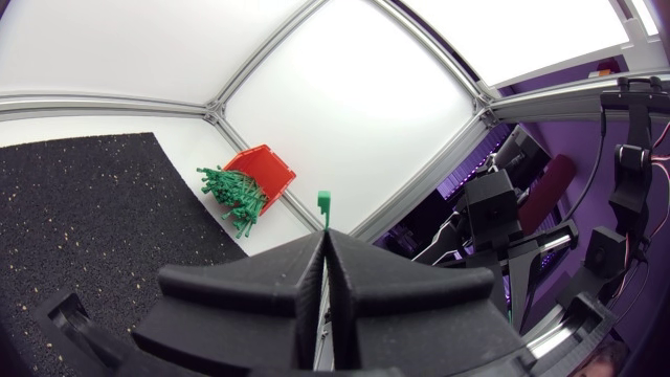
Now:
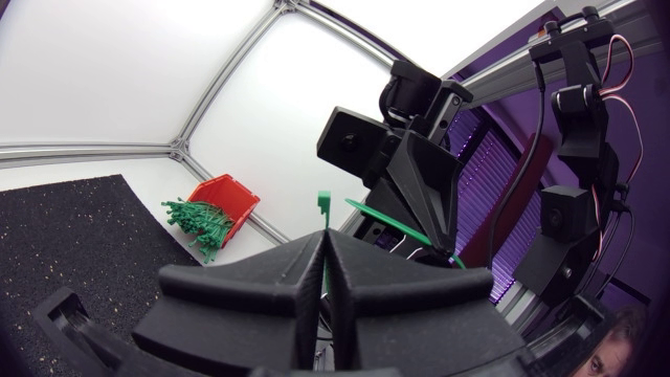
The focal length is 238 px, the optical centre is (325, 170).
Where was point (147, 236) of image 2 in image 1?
[176, 202]
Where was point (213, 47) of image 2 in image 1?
[265, 13]
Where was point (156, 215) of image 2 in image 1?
[188, 180]
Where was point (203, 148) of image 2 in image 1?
[240, 114]
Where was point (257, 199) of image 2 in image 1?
[293, 175]
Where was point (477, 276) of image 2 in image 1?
on the gripper
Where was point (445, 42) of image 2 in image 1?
[505, 53]
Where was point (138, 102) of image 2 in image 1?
[179, 59]
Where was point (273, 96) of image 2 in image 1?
[321, 72]
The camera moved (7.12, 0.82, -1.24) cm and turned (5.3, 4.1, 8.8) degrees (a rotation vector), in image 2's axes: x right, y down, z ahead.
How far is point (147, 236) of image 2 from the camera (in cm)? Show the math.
Same point in image 1: (176, 202)
Lens distortion: too large to triangulate
Depth ≈ 39.3 cm
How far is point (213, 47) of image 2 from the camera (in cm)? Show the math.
Same point in image 1: (265, 13)
Lens distortion: too large to triangulate
Depth ≈ 67.0 cm
